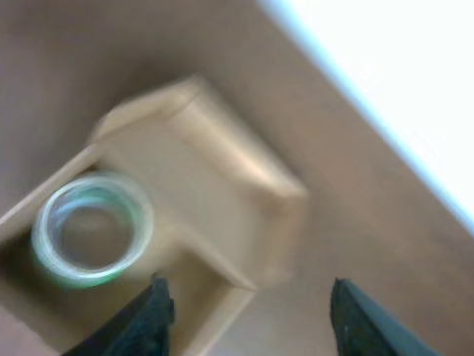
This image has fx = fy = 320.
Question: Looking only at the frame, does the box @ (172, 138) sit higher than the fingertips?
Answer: yes

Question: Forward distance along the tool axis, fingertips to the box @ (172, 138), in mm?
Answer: 282 mm

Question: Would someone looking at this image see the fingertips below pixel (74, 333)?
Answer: no

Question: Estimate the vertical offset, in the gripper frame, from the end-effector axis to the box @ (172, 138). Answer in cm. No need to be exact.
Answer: down 4 cm

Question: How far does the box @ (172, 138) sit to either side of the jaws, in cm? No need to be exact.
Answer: left 10 cm

